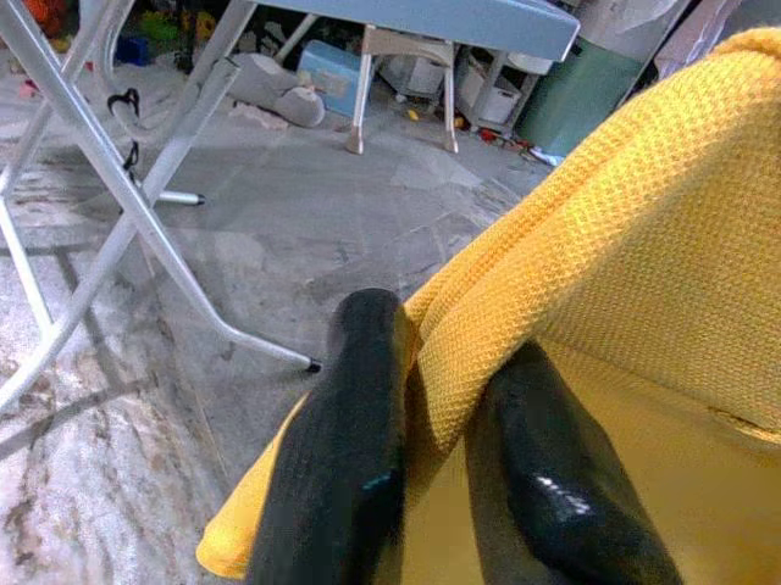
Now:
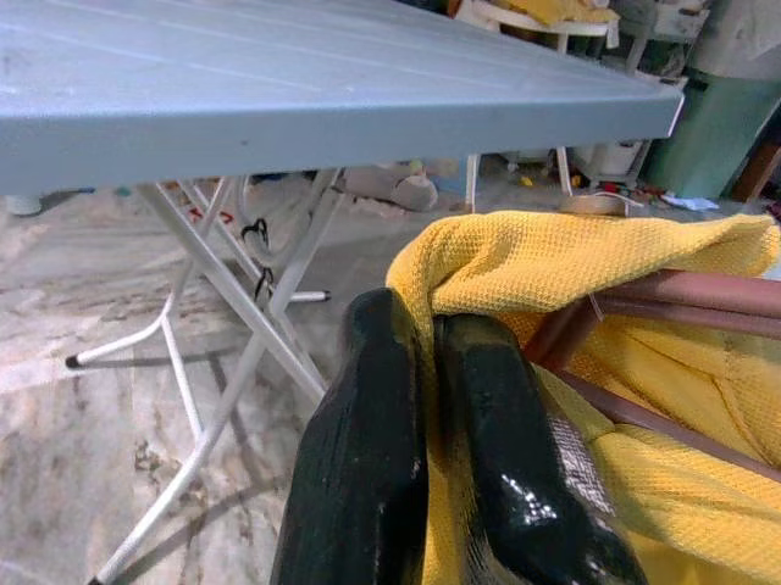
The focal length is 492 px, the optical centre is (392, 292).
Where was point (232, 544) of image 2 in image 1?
[86, 445]
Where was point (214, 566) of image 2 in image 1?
[64, 467]
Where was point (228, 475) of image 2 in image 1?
[81, 377]
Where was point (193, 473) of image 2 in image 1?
[36, 374]
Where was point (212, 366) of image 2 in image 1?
[60, 262]
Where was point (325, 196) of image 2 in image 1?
[217, 68]
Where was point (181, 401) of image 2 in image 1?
[22, 296]
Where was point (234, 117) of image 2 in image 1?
out of view
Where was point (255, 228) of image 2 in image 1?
[125, 99]
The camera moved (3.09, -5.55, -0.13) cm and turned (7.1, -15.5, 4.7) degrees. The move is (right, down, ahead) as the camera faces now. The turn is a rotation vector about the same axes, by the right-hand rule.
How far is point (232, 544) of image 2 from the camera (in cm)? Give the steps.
Match in image 1: (86, 445)
Lens distortion: small
With the camera's turn undone = (86, 445) rotated by (-7.1, 15.5, -4.7) degrees = (252, 511)
Parallax in y = 511 - 544 = -33 px
Pixels from centre = 511 - 292 = 219 px
Depth = (focal length * move down - pixels from centre * move ahead) / parallax = (492 * (-5.55) - 219 * (-0.13)) / (-33) = (-2730.6 - (-28.47)) / (-33) = -2702.13 / (-33) = 81.9 cm
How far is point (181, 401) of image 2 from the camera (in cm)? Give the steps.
Match in image 1: (22, 296)
Lens distortion: small
With the camera's turn undone = (22, 296) rotated by (-7.1, 15.5, -4.7) degrees = (200, 374)
Parallax in y = 374 - 401 = -27 px
Pixels from centre = 374 - 292 = 82 px
Depth = (focal length * move down - pixels from centre * move ahead) / parallax = (492 * (-5.55) - 82 * (-0.13)) / (-27) = (-2730.6 - (-10.66)) / (-27) = -2719.94 / (-27) = 100.7 cm
